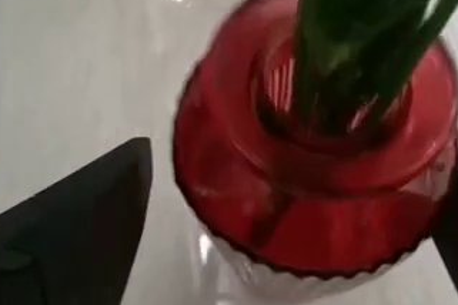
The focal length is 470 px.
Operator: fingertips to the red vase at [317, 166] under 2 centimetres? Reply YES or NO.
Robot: NO
